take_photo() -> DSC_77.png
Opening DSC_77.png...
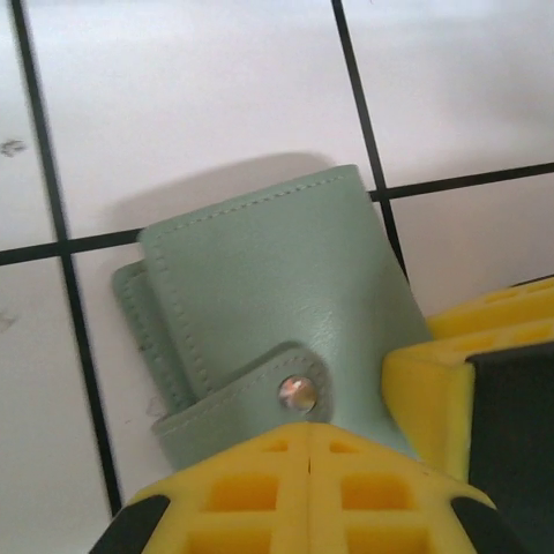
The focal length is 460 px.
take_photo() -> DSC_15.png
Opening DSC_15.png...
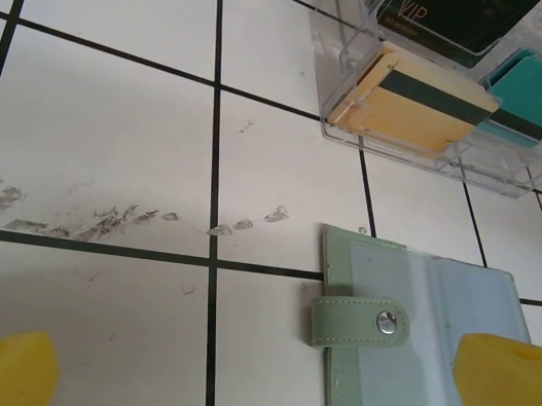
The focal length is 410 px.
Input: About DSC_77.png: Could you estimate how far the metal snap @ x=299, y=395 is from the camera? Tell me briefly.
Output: That's 12.0 centimeters.
